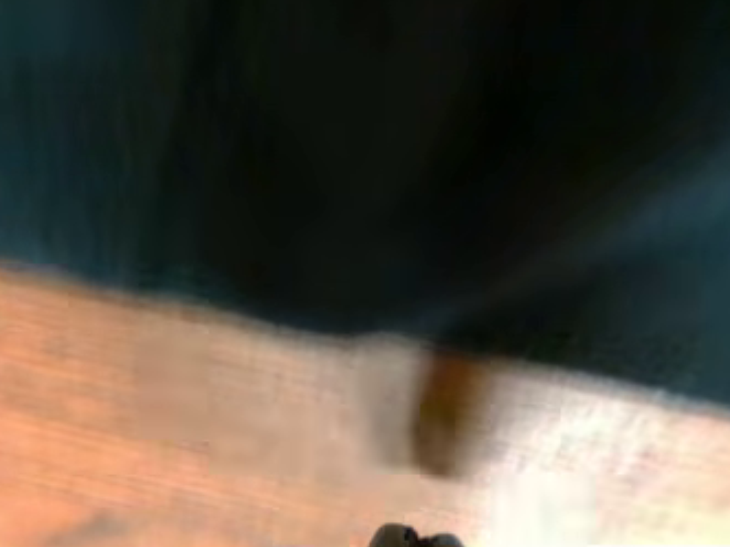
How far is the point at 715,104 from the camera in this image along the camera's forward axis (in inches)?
2.40

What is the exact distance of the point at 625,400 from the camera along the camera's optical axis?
83 mm

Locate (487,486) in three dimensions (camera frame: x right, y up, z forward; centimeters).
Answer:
(1.7, -3.0, 9.9)

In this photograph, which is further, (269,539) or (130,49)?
(269,539)

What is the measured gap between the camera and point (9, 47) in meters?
0.07

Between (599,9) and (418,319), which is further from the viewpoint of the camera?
(418,319)

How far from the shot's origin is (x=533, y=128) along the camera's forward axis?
0.216 ft

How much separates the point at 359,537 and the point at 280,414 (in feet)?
0.11

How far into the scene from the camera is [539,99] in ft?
0.21

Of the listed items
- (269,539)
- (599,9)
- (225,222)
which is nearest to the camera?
(599,9)

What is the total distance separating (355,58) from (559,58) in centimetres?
1.8

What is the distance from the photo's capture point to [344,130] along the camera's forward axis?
0.229 ft

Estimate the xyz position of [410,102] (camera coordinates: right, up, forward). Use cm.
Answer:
(0.4, 1.6, 6.7)

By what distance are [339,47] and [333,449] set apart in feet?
0.19

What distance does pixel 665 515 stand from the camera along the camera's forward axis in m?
0.10

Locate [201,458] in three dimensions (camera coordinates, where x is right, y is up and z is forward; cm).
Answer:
(-2.5, -2.8, 11.1)

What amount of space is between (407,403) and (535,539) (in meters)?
0.04

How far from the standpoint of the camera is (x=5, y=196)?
0.08m

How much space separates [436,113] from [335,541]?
0.266ft

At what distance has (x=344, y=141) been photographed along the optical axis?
71mm

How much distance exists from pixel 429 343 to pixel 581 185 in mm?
27

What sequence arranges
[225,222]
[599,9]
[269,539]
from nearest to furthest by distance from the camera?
[599,9] < [225,222] < [269,539]
